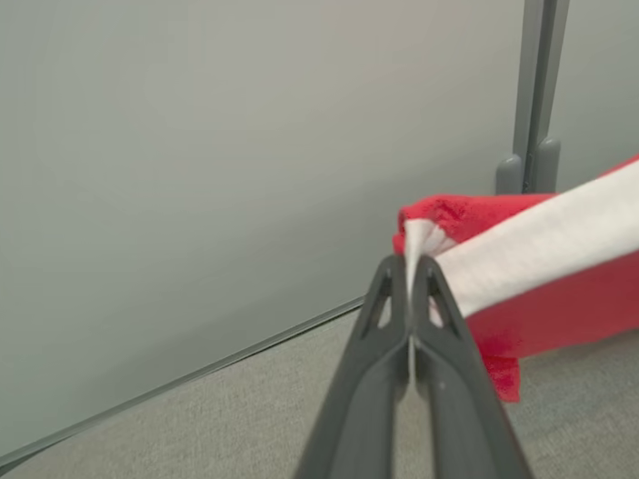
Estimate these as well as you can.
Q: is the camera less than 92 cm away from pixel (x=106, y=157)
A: Yep
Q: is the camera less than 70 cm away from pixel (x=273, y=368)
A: Yep
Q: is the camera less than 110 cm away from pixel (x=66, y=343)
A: Yep
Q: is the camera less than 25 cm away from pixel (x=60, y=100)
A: Nope
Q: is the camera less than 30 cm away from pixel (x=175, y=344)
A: Nope
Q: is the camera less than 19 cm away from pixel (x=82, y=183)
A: Nope
